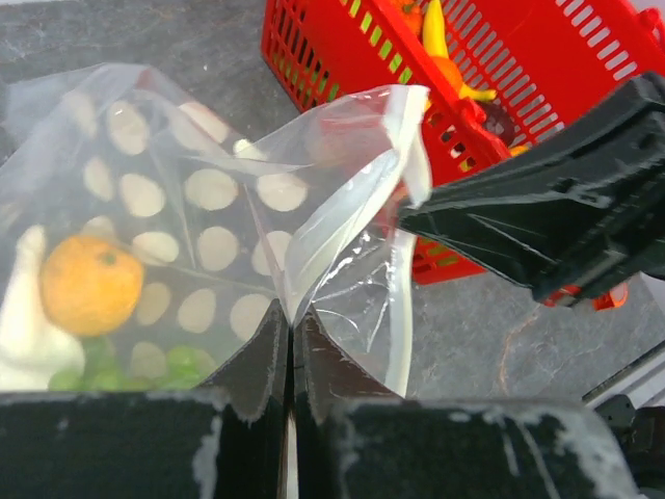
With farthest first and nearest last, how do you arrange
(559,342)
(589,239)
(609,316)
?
1. (609,316)
2. (559,342)
3. (589,239)

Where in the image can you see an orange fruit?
(89, 284)

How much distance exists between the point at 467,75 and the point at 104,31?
0.500m

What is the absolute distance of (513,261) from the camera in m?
0.243

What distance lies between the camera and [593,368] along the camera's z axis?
2.106 ft

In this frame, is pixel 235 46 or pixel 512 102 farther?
pixel 512 102

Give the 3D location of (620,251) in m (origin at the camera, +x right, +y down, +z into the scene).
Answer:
(0.128, 0.001, 0.209)

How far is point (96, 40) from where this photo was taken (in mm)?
516

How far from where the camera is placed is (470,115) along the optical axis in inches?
14.04

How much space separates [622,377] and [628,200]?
570mm

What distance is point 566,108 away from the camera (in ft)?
1.949

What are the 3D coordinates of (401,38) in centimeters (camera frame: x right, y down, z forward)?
(5.5, -16.9, 36.6)

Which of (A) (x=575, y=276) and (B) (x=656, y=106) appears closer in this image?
(B) (x=656, y=106)

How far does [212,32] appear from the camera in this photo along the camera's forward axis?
581mm

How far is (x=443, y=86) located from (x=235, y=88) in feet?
0.992

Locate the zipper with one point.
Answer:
(403, 313)

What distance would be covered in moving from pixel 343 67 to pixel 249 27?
0.223 m

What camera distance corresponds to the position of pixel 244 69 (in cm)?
58.2

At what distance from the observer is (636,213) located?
0.655ft
